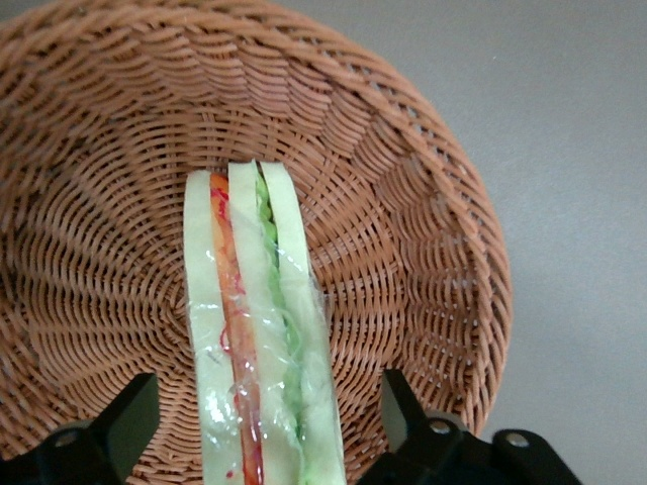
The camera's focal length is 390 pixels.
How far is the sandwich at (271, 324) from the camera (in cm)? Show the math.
True size ~ 5.0 cm
Edges: (191, 332), (325, 320)
Apparent size = sqrt((325 - 191)**2 + (332 - 320)**2) = 135 px
Distance from the camera = focal length * true size / apparent size = 390 * 5.0 / 135 = 14.4 cm
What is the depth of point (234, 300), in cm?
14.5
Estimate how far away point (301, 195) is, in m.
0.203
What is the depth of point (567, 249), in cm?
22.9
